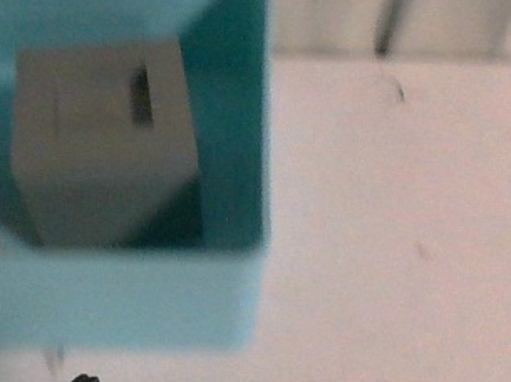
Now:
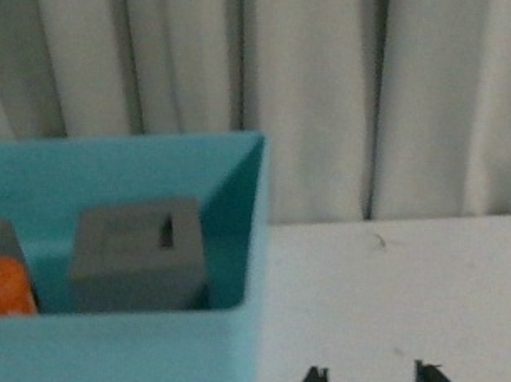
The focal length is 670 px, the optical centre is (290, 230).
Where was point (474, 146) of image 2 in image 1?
out of view
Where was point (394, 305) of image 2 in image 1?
[416, 184]
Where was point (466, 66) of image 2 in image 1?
out of view
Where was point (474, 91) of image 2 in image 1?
out of view
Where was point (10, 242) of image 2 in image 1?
out of view
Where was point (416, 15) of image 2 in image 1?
out of view
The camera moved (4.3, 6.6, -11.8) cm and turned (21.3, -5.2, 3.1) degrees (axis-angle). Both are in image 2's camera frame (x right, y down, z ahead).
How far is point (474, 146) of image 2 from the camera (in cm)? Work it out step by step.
Match in image 1: out of view, so can't triangulate
Estimated depth ~ 59.2 cm
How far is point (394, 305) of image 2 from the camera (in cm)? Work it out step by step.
Match in image 1: (416, 184)
Lens distortion: small
Without the rotation = (416, 184) rotated by (-21.3, 5.2, -3.1) degrees = (492, 432)
Disparity in y = 432 - 305 = 127 px
Pixels from centre = 432 - 230 = 202 px
Depth = (focal length * move down - pixels from centre * move ahead) / disparity = (670 * 6.6 - 202 * (-11.8)) / 127 = (4422 - (-2383.6)) / 127 = 6805.6 / 127 = 53.6 cm
